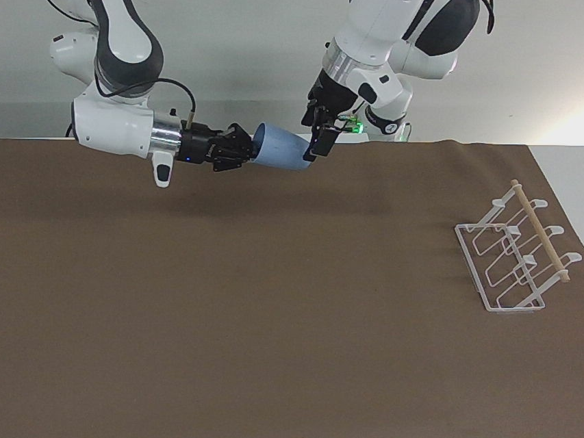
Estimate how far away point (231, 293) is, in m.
0.96
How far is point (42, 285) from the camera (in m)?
0.96
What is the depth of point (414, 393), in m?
0.84
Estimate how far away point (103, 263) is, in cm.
99.5
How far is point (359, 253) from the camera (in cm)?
102.5
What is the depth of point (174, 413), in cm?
80.9
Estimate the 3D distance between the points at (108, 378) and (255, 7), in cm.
135.0
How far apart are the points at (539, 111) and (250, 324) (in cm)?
191.1
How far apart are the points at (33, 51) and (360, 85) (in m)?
1.52
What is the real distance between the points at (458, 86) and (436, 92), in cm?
9.0
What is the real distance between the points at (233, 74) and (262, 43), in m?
0.18
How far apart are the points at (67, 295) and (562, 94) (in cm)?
221.3
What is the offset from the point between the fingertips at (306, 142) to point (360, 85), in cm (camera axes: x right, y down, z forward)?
5.5, -4.9, -18.1
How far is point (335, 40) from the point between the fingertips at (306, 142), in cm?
22.1
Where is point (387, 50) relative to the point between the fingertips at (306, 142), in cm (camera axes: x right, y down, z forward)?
8.7, -9.1, -20.5
